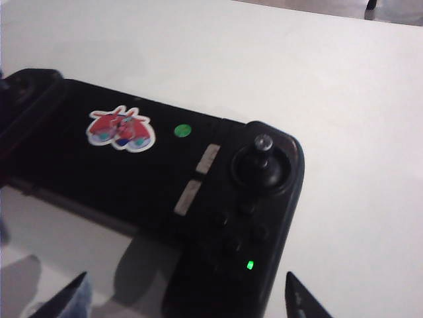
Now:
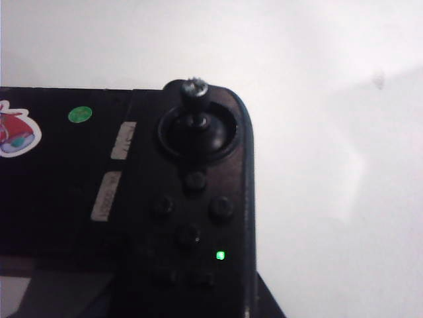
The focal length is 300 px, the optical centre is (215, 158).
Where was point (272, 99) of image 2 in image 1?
[395, 133]
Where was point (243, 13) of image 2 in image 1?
[380, 50]
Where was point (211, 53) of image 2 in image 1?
[344, 82]
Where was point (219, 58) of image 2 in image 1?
[350, 88]
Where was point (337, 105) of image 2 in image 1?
out of view
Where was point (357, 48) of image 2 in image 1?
out of view
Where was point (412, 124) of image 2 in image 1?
out of view
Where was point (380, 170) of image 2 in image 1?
out of view
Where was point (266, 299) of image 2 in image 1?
on the gripper
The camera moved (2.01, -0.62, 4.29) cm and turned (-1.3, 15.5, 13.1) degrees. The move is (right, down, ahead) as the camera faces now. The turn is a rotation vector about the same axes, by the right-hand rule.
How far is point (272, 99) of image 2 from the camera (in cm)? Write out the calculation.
Same point in image 1: (395, 133)
Lens distortion: small
With the camera's turn undone = (395, 133) rotated by (1.3, -15.5, -13.1) degrees = (289, 102)
Parallax in x = 289 − 272 = 17 px
Pixels from centre = 289 − 215 = 74 px
Depth = (focal length × move right − pixels from centre × move ahead) / parallax = (300 × 2.01 − 74 × 4.29) / 17 = (603 − 317.46) / 17 = 285.54 / 17 = 16.8 cm
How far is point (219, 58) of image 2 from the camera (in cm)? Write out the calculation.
Same point in image 1: (350, 88)
Lens distortion: small
With the camera's turn undone = (350, 88) rotated by (1.3, -15.5, -13.1) degrees = (244, 68)
Parallax in x = 244 − 219 = 25 px
Pixels from centre = 244 − 215 = 29 px
Depth = (focal length × move right − pixels from centre × move ahead) / parallax = (300 × 2.01 − 29 × 4.29) / 25 = (603 − 124.41) / 25 = 478.59 / 25 = 19.1 cm
